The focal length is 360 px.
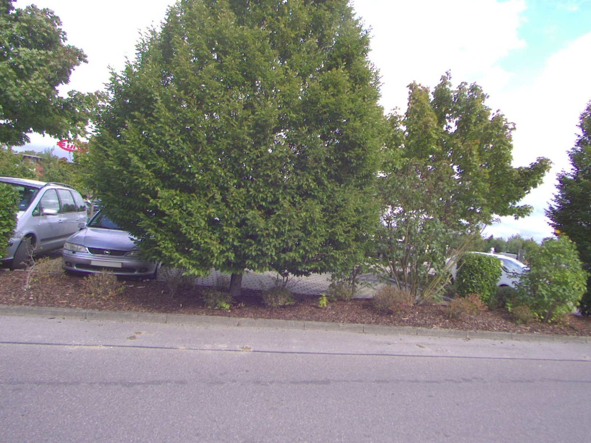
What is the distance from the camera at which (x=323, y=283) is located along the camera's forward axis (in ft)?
34.3

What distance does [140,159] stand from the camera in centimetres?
459

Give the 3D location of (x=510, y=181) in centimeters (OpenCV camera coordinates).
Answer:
(621, -110, 1043)

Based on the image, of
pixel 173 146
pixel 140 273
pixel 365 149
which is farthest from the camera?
pixel 140 273

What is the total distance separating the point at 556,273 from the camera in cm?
726

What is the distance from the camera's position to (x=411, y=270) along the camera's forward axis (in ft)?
25.2

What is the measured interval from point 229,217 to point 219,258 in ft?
1.73

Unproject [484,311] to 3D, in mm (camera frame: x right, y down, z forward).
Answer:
(3993, 1835, 7572)

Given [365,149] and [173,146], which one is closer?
[173,146]

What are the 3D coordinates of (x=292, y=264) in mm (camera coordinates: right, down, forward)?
(-45, 630, 5574)

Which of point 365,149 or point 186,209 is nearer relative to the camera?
point 186,209

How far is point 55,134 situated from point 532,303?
39.5 ft

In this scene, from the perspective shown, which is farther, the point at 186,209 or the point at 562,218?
the point at 562,218

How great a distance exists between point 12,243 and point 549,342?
384 inches

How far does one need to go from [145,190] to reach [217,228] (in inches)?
39.7

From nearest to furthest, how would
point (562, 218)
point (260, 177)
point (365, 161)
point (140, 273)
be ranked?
point (260, 177) < point (365, 161) < point (140, 273) < point (562, 218)

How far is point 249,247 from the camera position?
5.01 metres

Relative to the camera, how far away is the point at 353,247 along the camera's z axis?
221 inches

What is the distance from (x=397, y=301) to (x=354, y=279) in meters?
1.29

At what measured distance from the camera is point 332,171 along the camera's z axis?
5423mm

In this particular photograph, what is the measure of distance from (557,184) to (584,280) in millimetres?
3129

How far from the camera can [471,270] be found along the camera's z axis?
28.3 feet

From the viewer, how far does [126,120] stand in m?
4.96
